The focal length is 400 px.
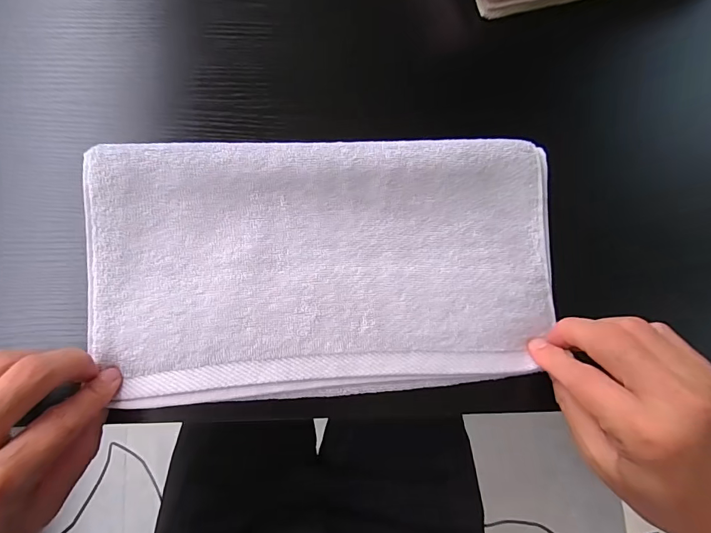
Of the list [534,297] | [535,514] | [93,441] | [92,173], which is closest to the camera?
[93,441]

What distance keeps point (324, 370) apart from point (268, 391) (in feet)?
0.133

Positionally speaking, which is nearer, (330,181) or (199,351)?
(199,351)

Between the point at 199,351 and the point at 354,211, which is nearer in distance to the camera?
the point at 199,351

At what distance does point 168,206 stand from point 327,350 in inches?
5.90

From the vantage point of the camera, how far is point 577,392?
0.267 metres

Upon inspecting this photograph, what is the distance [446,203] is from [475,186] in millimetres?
25

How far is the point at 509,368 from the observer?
0.992 ft

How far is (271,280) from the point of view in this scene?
0.275 metres

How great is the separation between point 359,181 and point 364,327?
105 mm

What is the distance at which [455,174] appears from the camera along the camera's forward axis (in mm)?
307

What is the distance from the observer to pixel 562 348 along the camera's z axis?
296mm

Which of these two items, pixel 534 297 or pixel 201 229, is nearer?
pixel 201 229

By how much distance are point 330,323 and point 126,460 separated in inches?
35.13

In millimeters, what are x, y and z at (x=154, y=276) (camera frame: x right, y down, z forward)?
(-138, 7, 263)

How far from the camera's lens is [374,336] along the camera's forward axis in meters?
0.282

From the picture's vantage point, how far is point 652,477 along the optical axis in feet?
0.778

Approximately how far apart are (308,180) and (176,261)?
0.358 ft

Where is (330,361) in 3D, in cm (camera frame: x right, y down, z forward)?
(-1.8, 6.4, 27.4)

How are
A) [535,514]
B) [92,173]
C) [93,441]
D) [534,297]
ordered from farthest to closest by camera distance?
1. [535,514]
2. [534,297]
3. [92,173]
4. [93,441]

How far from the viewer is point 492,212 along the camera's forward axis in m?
0.319

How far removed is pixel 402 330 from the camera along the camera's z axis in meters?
0.288

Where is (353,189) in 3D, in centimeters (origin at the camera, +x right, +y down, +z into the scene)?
(-0.3, -5.6, 29.5)
